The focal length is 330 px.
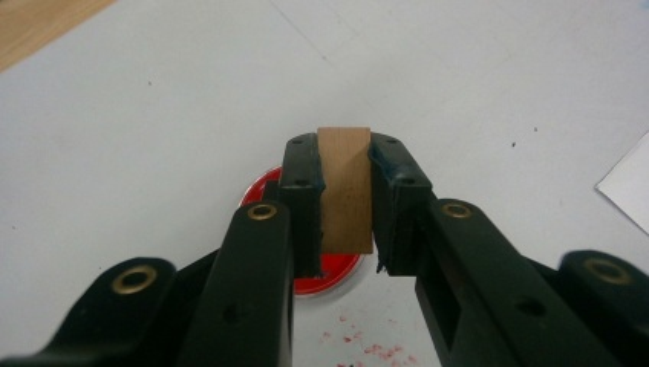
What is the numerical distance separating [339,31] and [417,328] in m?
0.20

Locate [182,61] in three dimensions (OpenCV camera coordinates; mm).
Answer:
(-105, -90, 244)

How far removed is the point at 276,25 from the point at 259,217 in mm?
212

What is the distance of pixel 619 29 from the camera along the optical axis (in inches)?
8.77

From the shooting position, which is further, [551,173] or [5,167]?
[5,167]

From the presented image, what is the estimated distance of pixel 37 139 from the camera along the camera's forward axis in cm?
23.7

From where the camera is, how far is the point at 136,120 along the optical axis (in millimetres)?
235

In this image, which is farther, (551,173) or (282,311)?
(551,173)

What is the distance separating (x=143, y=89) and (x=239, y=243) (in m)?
0.22

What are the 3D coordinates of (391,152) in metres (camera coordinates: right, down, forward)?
(0.020, -0.009, 0.098)

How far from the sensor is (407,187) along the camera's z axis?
8.2 centimetres

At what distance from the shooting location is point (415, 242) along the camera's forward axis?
86 mm

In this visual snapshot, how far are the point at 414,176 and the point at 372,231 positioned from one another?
0.082 feet

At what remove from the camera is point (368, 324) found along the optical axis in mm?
188

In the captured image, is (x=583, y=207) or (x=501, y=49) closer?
(x=583, y=207)

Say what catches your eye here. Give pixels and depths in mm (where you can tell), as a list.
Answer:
- shallow white-rimmed dish (256, 193)
- small light-brown wooden block (345, 187): 103 mm

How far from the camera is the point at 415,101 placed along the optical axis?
221 mm

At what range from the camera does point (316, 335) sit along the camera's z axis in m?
0.19
